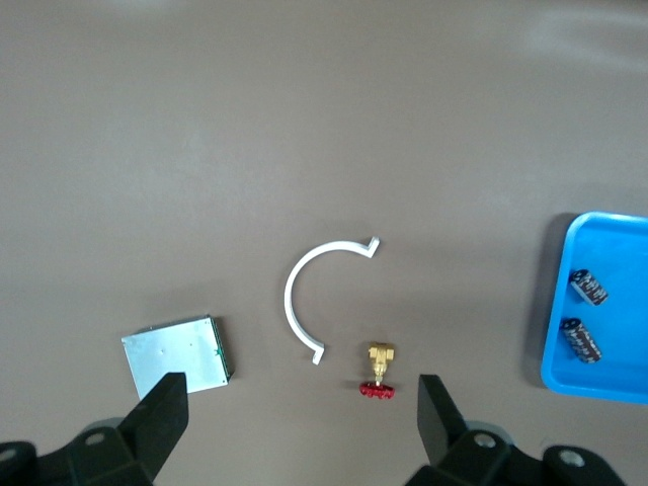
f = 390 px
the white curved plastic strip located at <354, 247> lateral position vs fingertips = right 4.9 centimetres
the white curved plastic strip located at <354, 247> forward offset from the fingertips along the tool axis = 39.7 centimetres
